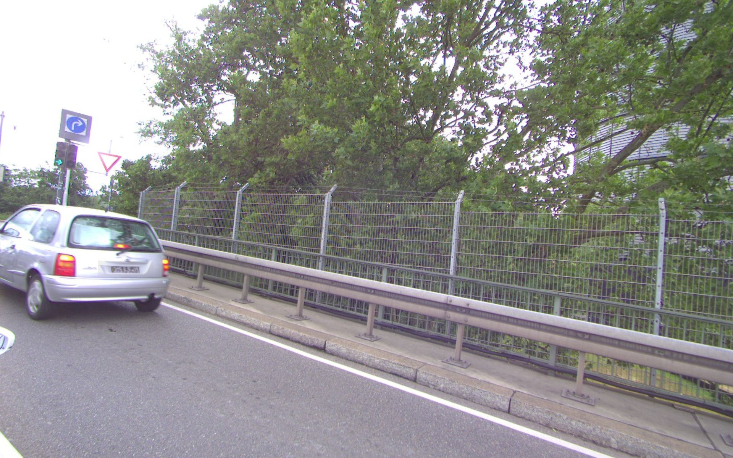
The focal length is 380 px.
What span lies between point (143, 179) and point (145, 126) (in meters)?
6.14

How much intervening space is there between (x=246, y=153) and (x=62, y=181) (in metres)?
41.5

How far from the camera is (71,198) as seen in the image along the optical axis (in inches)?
1646

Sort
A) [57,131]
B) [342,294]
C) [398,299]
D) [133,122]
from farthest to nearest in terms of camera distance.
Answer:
1. [133,122]
2. [57,131]
3. [342,294]
4. [398,299]

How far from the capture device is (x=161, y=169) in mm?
17563

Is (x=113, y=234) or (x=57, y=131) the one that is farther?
(x=57, y=131)

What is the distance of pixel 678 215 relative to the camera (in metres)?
5.43

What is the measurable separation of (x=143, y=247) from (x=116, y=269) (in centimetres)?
144

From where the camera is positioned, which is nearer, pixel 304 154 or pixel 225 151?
pixel 304 154

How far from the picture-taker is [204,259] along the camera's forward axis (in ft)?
23.9

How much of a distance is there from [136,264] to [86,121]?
12.7 m

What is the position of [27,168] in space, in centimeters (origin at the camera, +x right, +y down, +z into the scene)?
(-4263, -856, 4712)

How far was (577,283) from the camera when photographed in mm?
5260

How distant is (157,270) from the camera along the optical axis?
508 cm

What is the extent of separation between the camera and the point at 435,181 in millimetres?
7990

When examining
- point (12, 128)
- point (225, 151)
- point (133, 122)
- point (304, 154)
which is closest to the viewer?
point (304, 154)

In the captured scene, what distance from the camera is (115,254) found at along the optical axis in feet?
15.5

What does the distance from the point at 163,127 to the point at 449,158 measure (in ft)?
55.1

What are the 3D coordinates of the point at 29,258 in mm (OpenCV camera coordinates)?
(-4309, 243, 4789)

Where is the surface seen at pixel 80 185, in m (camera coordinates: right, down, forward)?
(-32.46, -5.82, 42.57)

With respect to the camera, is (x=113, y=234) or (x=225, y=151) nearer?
(x=113, y=234)

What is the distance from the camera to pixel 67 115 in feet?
44.5

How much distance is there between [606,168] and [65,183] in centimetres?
5078
